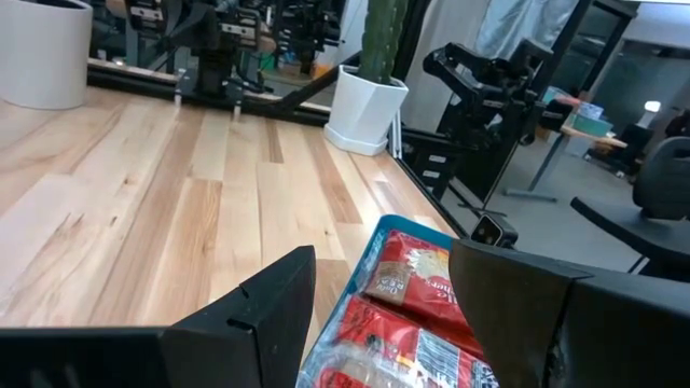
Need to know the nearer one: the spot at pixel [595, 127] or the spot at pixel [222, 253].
spot at pixel [222, 253]

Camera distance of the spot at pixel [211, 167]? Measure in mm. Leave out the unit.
483

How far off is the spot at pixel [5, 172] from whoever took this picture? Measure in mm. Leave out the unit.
351

